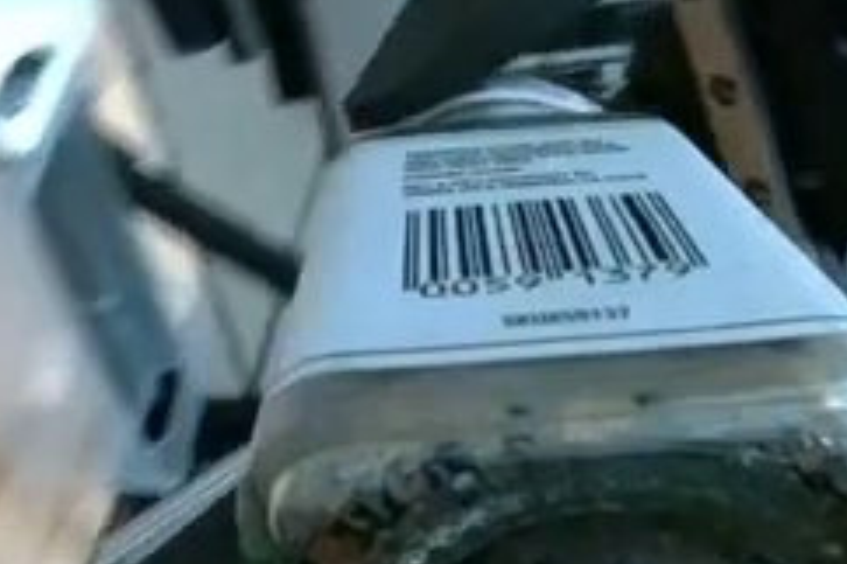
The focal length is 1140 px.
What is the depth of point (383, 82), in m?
0.144
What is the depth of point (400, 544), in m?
0.066
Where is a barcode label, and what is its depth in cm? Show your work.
Pixel: (509, 246)
Edge pixels: (405, 253), (691, 232)
Size in the image = sqrt((691 - 405)^2 + (253 - 232)^2) = 287 px
True size ≈ 2.3 cm
Depth = focal length * true size / size in the image = 1140 * 2.3 / 287 = 9.1 cm
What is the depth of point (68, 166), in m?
0.600
